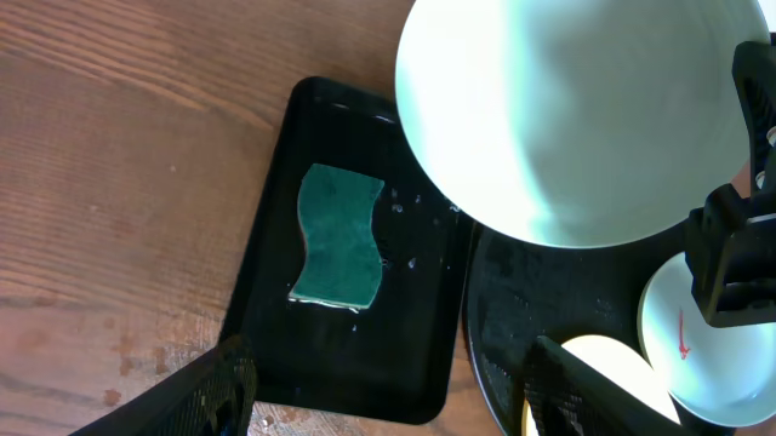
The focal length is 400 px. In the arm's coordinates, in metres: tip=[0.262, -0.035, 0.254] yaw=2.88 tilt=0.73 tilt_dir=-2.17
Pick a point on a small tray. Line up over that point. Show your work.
Small tray: at (274, 327)
Going straight down, the gripper lands at: (302, 319)
Offset right in the picture ≈ -0.022 m
Offset up in the picture ≈ -0.007 m
Picture right, in the arm's axes = (cos(yaw), sin(yaw)) = (cos(2.88), sin(2.88)) = (-0.966, 0.259)
Picture up, in the arm's axes = (-sin(yaw), cos(yaw)) = (-0.259, -0.966)
Move = offset right × picture right + offset up × picture up = -0.022 × (-0.966, 0.259) + (-0.007) × (-0.259, -0.966) = (0.023, 0.001) m
New position = tip + move = (0.262, -0.035) + (0.023, 0.001) = (0.285, -0.034) m
Distance to move = √(0.023² + 0.001²) = 0.023 m
Lined up to begin with (within 0.02 m)? 0.023 ≥ 0.02, so no
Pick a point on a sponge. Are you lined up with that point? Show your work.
Sponge: at (342, 236)
Going straight down, the gripper lands at: (302, 319)
Offset right in the picture ≈ 0.030 m
Offset up in the picture ≈ 0.071 m
Picture right, in the arm's axes = (cos(yaw), sin(yaw)) = (cos(2.88), sin(2.88)) = (-0.966, 0.259)
Picture up, in the arm's axes = (-sin(yaw), cos(yaw)) = (-0.259, -0.966)
Move = offset right × picture right + offset up × picture up = 0.030 × (-0.966, 0.259) + 0.071 × (-0.259, -0.966) = (-0.047, -0.061) m
New position = tip + move = (0.262, -0.035) + (-0.047, -0.061) = (0.215, -0.096) m
Distance to move = √((-0.047)² + (-0.061)²) = 0.077 m
Lined up (within 0.02 m)? 0.077 ≥ 0.02, so no
